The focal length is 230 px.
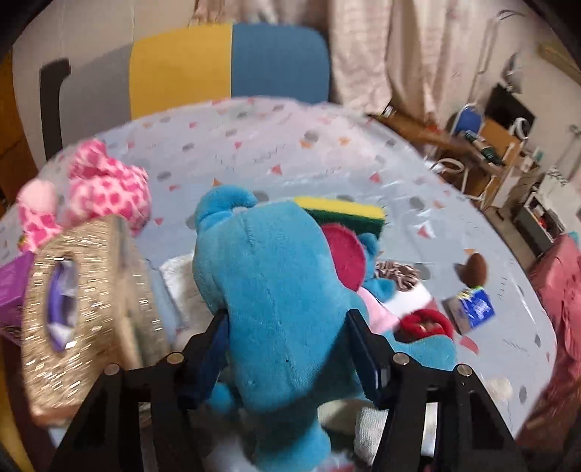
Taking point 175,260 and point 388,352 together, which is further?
point 175,260

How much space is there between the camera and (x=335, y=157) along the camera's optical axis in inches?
16.84

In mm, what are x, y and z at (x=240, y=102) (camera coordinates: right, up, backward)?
(-152, 414, -608)

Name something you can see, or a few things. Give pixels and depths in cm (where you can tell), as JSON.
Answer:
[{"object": "gold tissue box", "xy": [77, 312]}, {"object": "blue plush toy", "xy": [274, 291], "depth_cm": 10.8}, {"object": "yellow-green sponge", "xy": [345, 213], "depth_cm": 23.7}]

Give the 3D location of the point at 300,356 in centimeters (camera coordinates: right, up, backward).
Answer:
(0.5, -5.7, -9.8)

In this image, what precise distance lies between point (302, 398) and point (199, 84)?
2.865 ft

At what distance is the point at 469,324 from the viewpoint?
21.0cm

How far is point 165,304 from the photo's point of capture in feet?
0.679

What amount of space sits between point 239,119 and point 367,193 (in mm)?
381

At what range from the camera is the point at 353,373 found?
0.101 meters

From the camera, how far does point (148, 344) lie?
0.118 m

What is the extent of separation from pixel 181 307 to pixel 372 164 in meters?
0.404

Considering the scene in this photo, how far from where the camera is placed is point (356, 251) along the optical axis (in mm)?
171

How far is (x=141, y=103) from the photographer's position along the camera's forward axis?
0.587 meters

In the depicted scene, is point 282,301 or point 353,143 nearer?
point 282,301

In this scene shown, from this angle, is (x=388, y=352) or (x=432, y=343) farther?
(x=432, y=343)

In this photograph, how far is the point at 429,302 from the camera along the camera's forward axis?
0.843ft

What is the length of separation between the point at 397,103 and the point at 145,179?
112.3 cm
